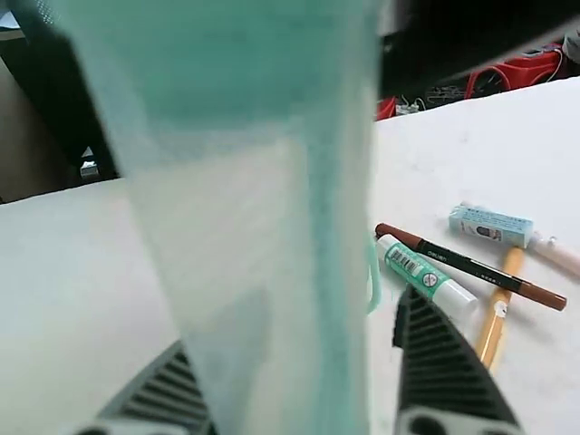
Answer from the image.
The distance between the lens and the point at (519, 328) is 242mm.
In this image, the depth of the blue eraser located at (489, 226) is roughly 293mm.
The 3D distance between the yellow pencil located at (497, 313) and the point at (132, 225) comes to 263mm.
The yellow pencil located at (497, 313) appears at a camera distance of 244mm.
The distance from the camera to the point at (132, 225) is 326mm.
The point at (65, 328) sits 264mm from the camera.
